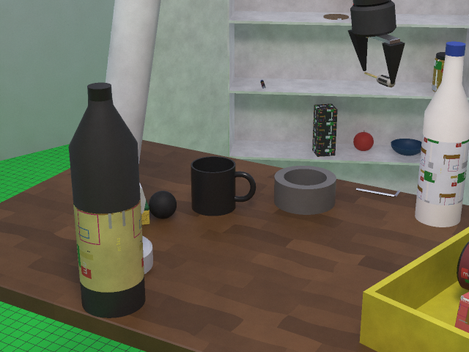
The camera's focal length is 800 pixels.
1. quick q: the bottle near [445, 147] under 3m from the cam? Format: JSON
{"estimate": true}
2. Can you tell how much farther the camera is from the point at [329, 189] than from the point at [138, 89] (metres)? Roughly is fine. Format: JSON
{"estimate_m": 0.3}
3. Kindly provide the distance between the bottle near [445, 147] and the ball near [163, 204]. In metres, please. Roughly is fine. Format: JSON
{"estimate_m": 0.5}
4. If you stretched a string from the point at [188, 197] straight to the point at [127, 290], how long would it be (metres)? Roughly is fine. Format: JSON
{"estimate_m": 0.4}
